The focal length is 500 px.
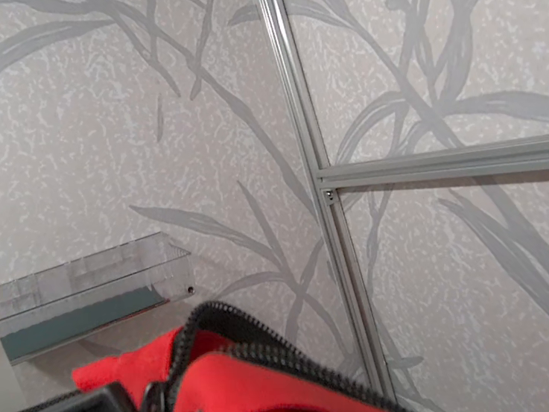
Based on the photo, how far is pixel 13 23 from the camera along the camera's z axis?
67.3 cm

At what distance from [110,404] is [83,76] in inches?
27.11

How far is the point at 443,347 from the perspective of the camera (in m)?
0.822

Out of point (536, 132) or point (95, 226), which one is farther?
point (95, 226)

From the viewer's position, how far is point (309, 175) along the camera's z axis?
910 millimetres

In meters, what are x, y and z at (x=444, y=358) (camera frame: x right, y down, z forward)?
(0.248, 0.210, 0.829)

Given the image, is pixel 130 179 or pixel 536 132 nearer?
pixel 536 132

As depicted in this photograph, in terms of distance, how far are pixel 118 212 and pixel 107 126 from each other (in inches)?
4.97

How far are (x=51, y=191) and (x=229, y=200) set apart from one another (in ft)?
0.935

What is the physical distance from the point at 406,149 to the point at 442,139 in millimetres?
65

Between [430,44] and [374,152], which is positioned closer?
[430,44]

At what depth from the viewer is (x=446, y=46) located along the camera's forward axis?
25.35 inches

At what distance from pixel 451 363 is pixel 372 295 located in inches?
6.28

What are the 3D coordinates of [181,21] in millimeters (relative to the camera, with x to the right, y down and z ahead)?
(-159, -290, 803)

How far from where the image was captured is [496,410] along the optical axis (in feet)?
2.538

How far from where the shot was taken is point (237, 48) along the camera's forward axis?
0.852 m

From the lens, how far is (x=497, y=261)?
2.273 feet

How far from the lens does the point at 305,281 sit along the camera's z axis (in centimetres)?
91.2

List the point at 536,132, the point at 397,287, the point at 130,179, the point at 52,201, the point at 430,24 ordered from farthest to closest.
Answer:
the point at 397,287 → the point at 130,179 → the point at 52,201 → the point at 430,24 → the point at 536,132

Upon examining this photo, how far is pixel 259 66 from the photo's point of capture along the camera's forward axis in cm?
87.3

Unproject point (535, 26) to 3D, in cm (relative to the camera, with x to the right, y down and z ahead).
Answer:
(26.8, -17.9, 55.2)

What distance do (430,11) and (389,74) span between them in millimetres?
106

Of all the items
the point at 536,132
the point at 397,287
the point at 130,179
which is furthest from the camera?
the point at 397,287
